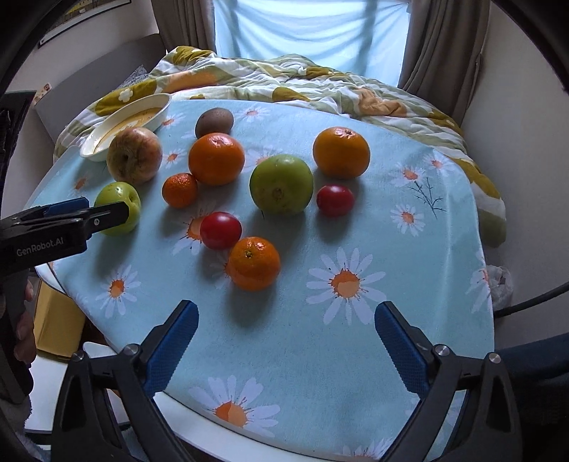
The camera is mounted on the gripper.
the surface at (234,291) camera distance (centimeters): 16.0
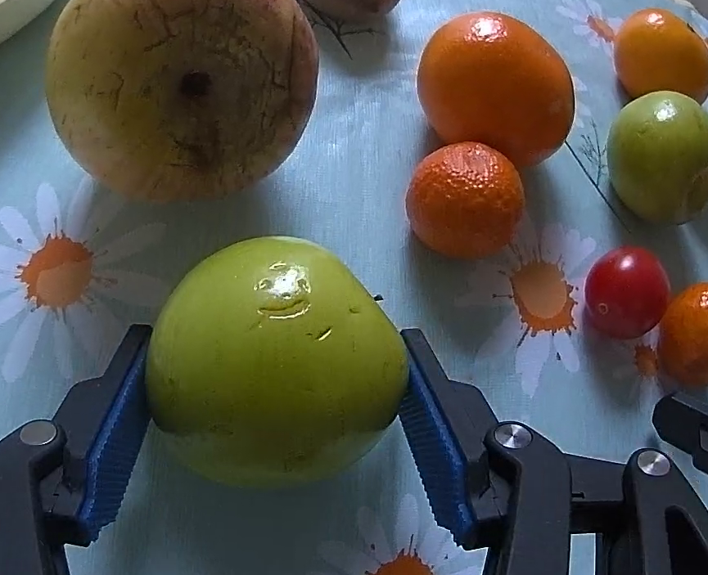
the surface at (268,303) camera distance (centimeters): 8.8
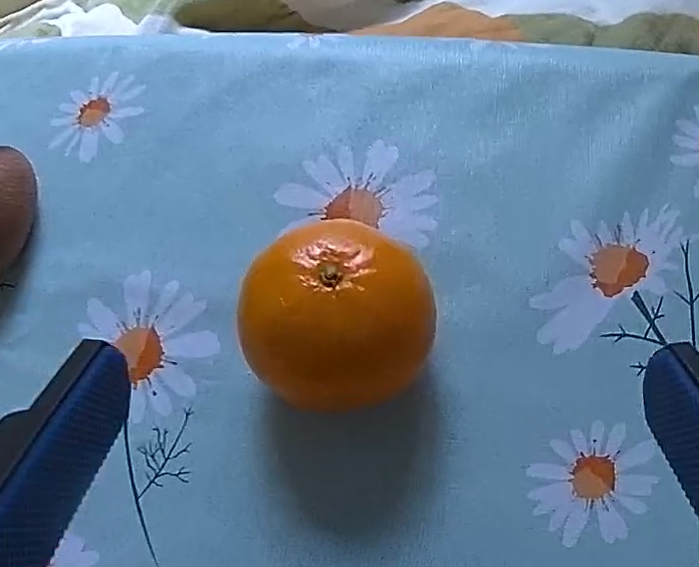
the surface at (639,512) camera distance (centimeters): 16.8
